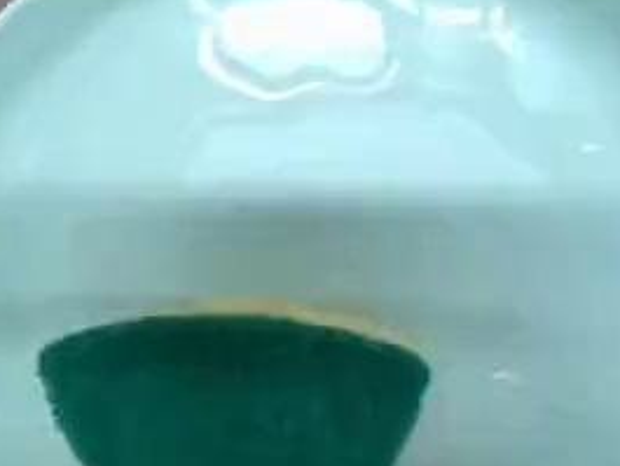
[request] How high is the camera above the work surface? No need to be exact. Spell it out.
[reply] eighteen centimetres
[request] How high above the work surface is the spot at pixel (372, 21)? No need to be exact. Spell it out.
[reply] zero centimetres
